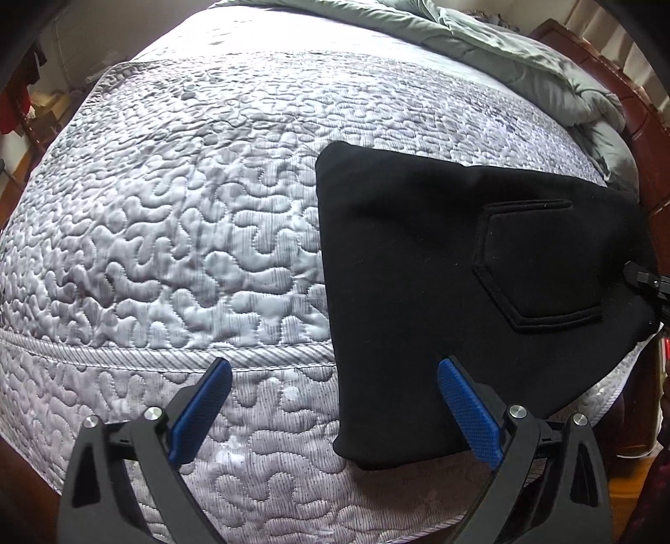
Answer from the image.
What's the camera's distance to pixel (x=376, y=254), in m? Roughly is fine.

0.16 m.

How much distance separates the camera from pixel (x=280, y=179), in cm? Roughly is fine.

21 cm.

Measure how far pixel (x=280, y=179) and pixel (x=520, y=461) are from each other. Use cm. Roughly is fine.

24 cm.

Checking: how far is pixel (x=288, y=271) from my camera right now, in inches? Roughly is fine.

7 in.

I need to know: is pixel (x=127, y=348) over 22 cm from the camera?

No.

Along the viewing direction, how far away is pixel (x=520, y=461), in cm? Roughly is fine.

4 cm.

